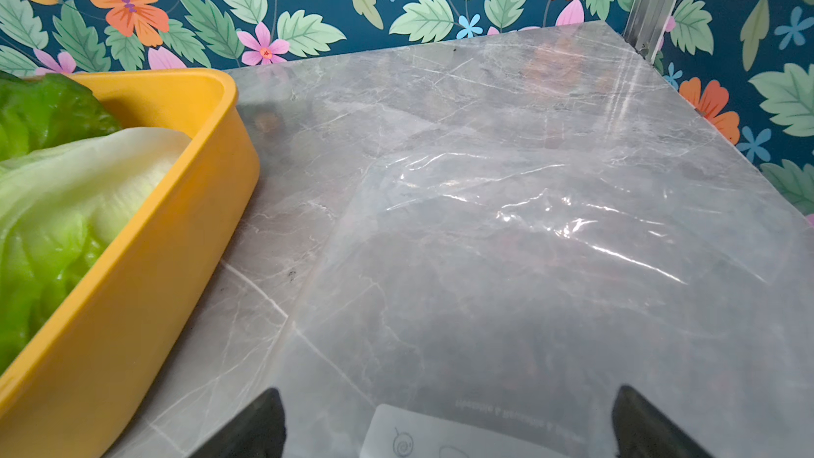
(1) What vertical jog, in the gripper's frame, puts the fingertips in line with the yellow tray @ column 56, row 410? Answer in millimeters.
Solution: Down 26 millimeters
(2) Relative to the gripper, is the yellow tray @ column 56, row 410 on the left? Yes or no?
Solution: Yes
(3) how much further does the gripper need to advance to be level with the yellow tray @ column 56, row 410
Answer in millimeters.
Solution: 16 millimeters
